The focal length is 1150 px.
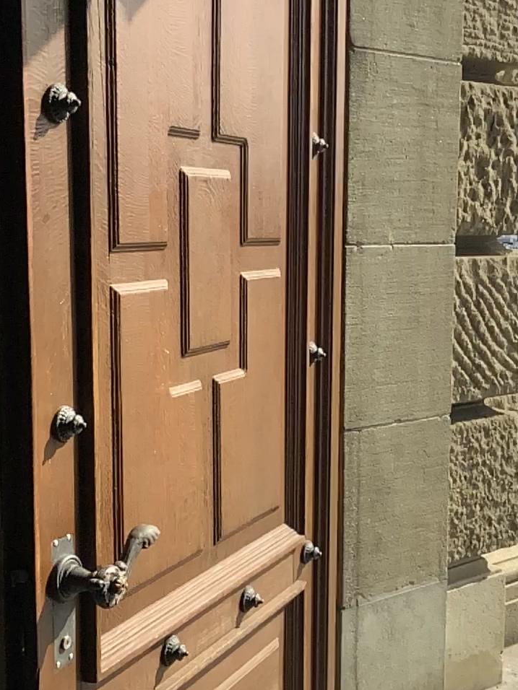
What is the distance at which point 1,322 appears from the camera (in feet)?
5.99

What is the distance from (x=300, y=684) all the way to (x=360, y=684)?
1.04 feet

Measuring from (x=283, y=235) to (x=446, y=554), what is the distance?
1.27 meters

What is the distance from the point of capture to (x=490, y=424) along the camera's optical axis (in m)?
3.61

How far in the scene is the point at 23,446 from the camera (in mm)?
1864

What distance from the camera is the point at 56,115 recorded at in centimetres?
189

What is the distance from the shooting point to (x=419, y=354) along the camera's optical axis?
3326 millimetres

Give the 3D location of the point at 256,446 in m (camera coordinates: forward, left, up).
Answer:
(2.74, 0.00, -0.24)

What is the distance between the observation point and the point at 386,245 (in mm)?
3188

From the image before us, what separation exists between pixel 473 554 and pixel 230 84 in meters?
1.86

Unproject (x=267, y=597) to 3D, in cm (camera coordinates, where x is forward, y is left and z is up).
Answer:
(284, -2, -63)

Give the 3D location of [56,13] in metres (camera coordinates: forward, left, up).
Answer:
(1.87, 0.32, 0.53)

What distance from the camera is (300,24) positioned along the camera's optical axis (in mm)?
2783

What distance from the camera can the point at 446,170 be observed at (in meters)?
3.31

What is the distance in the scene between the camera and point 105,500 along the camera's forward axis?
2060mm
